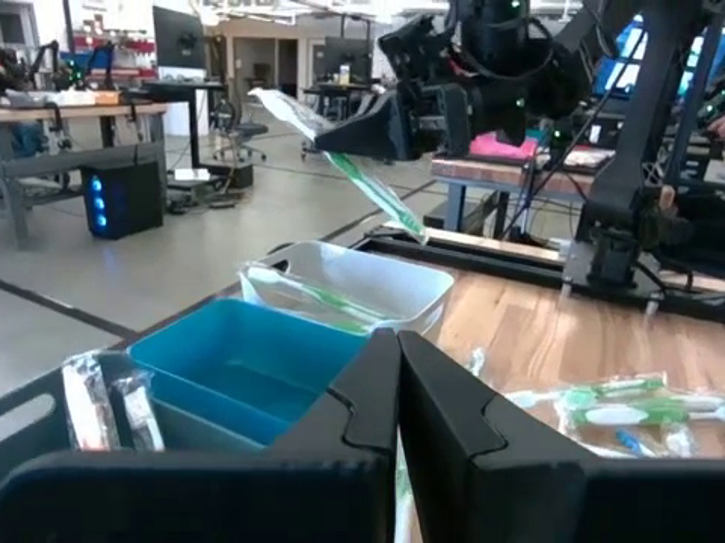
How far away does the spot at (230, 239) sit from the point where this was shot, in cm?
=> Roughly 344.3 cm from the viewpoint.
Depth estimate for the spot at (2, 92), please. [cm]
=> I'd say 303.0 cm.
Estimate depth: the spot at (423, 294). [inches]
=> Roughly 21.3 in.
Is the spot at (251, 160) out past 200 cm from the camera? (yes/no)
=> yes
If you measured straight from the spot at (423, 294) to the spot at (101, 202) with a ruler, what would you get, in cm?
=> I'd say 325.4 cm.
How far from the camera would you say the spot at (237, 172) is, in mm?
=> Roughly 4764 mm.
